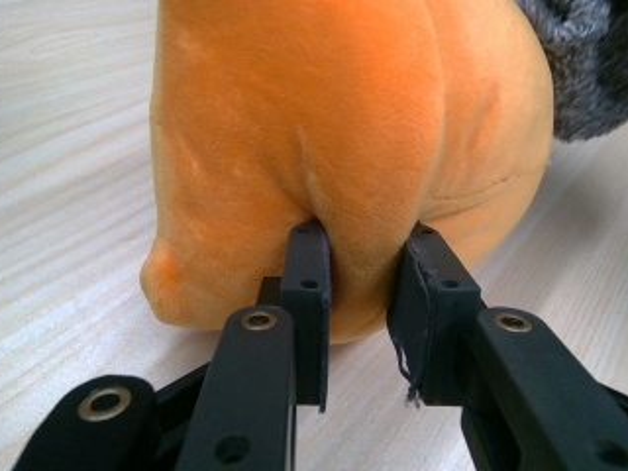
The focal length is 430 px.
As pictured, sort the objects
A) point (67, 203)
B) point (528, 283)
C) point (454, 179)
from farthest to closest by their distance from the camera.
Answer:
1. point (528, 283)
2. point (67, 203)
3. point (454, 179)

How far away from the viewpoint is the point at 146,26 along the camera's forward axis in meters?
0.26

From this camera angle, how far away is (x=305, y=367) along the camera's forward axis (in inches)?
3.01

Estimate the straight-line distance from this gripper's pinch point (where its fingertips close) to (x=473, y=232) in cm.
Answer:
3.3

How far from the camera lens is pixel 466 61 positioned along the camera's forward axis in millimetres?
97

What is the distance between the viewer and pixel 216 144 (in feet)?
0.29

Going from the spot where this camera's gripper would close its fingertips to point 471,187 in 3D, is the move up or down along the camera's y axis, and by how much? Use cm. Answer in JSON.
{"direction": "up", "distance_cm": 1.9}

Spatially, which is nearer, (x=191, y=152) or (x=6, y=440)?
(x=191, y=152)

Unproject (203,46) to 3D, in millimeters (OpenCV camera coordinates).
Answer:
(-21, -36, 82)

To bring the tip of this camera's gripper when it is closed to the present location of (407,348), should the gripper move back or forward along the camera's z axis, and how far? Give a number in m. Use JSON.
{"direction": "back", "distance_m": 0.030}

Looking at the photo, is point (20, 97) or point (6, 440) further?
point (20, 97)

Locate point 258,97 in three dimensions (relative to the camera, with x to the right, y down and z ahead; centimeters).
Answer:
(-1.1, -2.6, 8.2)

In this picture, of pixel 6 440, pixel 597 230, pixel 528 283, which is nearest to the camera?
pixel 6 440

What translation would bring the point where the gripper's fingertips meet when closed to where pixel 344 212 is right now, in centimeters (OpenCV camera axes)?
(-0.6, -1.2, -2.7)

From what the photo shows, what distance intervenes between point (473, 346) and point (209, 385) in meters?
0.04

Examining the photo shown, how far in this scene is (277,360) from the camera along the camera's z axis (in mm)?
61

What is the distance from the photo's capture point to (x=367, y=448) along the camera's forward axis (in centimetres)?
13.1

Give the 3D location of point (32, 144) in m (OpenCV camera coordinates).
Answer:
(-0.118, -0.038, 0.181)

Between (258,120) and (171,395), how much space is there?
52 mm

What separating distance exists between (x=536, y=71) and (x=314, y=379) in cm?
8.3

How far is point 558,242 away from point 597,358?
61 mm

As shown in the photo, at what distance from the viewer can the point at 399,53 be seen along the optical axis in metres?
0.07

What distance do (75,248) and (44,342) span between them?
3.6cm

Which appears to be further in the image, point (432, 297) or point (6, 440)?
point (6, 440)

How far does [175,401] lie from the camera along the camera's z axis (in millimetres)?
65

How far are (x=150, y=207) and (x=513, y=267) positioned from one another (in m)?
0.16

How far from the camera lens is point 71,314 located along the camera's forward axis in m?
0.14
